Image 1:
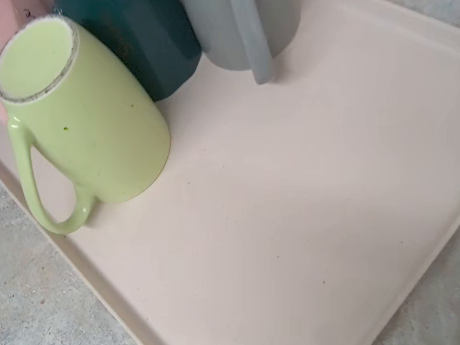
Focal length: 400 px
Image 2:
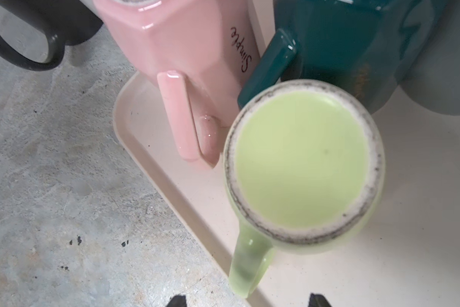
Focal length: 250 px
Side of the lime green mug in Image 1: left.
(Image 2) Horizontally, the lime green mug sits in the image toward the right.
